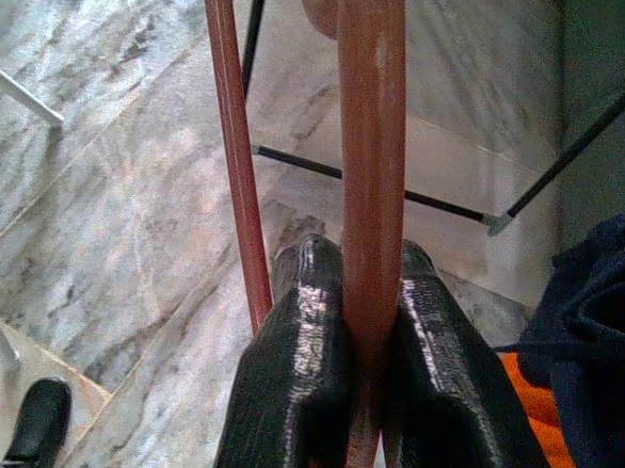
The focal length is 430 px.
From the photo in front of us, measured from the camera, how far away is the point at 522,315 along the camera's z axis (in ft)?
2.77

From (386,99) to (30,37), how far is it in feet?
3.20

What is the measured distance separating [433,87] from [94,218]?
71.7 centimetres

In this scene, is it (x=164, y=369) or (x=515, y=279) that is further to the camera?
(x=515, y=279)

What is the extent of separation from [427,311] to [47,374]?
753 mm

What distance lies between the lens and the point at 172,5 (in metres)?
0.88

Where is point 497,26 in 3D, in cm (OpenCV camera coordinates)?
(42.7, -48.0, 100.1)

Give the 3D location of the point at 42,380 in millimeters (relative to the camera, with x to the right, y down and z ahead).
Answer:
(-408, 221, 653)

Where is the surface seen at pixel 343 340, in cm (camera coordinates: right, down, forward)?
(0.4, 1.5, 6.2)

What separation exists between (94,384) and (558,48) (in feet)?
3.88

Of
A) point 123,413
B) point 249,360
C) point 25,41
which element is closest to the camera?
point 249,360

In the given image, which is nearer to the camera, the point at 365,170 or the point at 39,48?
the point at 365,170

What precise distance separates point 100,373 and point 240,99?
673 millimetres

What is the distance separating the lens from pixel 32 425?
615 millimetres

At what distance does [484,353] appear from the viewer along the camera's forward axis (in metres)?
0.06

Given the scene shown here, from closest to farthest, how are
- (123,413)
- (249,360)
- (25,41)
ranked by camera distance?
1. (249,360)
2. (123,413)
3. (25,41)

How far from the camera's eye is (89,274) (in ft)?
2.32

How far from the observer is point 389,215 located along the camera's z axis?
6.1cm

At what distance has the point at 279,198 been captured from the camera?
2.639 feet

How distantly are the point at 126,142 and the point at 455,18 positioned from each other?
0.76 metres

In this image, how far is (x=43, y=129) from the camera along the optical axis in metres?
0.76

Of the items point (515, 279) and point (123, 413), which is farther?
point (515, 279)

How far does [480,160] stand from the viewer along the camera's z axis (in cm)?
90.7
